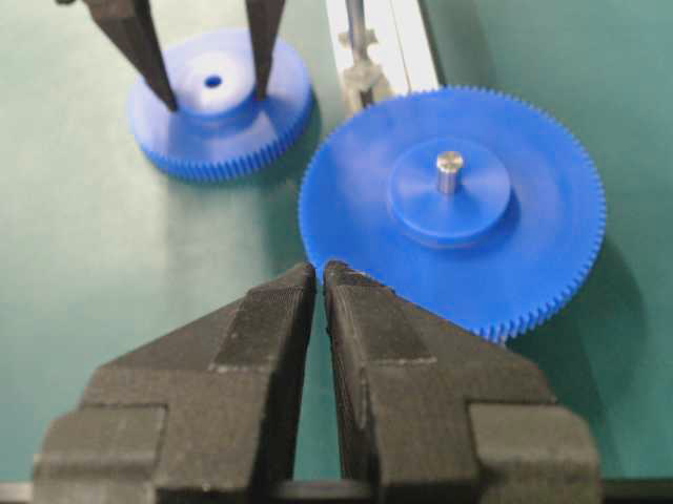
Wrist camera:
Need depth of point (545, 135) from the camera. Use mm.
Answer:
346 mm
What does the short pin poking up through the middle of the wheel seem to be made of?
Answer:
It seems to be made of shiny metal.
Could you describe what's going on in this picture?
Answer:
A dark gripper reaches in from the bottom of the view over a green surface, close to a toothed blue wheel on a pin. Another blue wheel sits further back, with two dark fingers reaching down to it from above. A pale metal piece lies between them near the top.
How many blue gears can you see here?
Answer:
There are two blue gears.
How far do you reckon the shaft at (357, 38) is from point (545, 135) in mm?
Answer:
126 mm
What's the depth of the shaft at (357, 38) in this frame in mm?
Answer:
399 mm
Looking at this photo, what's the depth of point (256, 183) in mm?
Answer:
417 mm
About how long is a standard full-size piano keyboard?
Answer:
A full 88-key piano keyboard is about 1.2 metres long.
